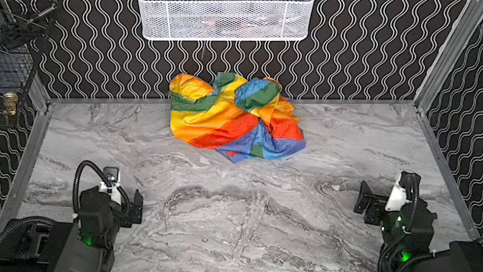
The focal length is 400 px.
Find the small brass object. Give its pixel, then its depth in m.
(10, 98), 0.829 m
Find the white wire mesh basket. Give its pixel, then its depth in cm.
(223, 8), 61.6 cm
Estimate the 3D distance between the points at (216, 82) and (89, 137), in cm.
40.5
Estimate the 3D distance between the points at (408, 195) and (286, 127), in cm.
33.1
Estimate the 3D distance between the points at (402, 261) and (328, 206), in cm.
28.4
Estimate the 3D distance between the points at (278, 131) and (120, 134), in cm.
44.8
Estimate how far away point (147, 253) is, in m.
0.923
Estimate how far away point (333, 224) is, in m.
0.970
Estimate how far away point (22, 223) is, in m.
0.542
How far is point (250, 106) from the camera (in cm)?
112.5
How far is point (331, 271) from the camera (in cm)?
89.4
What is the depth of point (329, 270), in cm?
89.4
